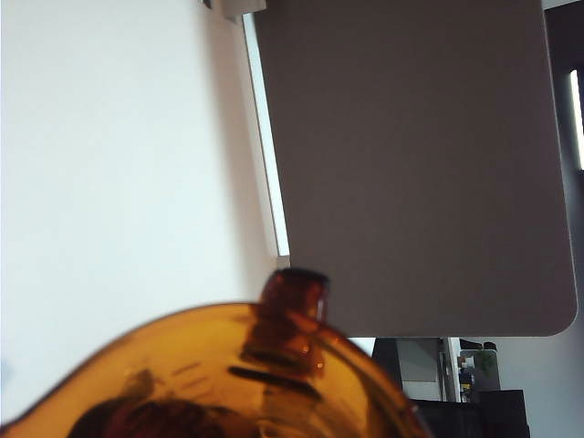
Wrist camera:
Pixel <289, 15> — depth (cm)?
51.3 centimeters

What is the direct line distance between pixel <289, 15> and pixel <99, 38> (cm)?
26.4 centimeters

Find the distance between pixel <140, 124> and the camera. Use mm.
352 millimeters

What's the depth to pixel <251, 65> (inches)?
22.1 inches

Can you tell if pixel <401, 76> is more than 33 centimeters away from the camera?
yep

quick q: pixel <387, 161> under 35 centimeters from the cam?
nope

